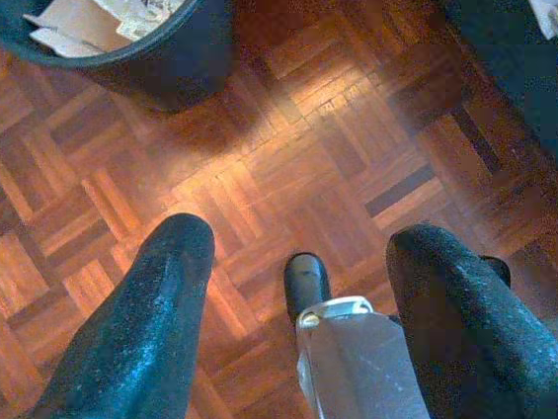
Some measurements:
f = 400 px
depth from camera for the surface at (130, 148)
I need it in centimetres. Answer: 65.4
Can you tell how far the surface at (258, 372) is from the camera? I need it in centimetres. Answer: 62.8
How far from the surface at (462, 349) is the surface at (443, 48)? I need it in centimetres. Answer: 67.0
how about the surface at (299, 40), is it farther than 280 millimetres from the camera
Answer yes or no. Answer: Yes
